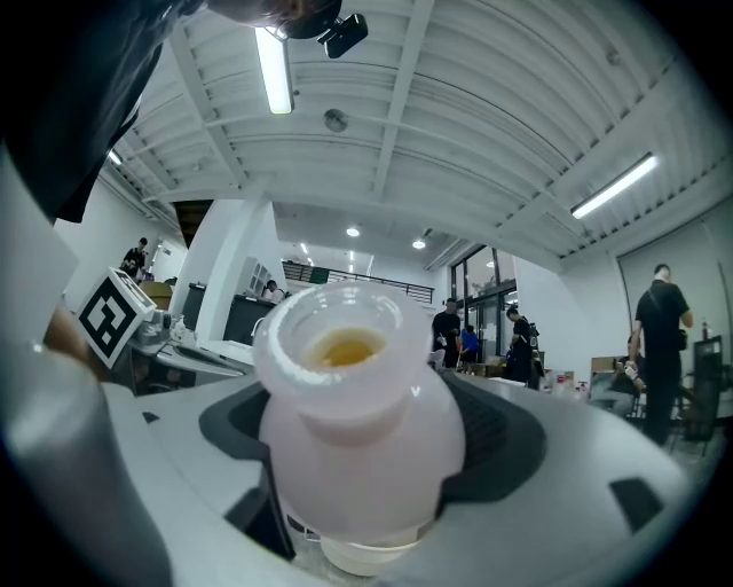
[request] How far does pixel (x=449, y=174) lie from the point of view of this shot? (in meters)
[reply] About 1.58 meters.
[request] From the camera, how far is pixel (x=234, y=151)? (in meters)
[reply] Close to 1.45 meters.
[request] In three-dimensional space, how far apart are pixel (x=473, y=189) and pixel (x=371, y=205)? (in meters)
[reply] Estimated: 1.24 meters.
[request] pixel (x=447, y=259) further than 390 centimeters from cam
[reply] yes
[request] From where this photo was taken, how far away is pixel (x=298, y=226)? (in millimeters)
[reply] 7129 millimeters.
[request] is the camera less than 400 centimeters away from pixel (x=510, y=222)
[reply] yes
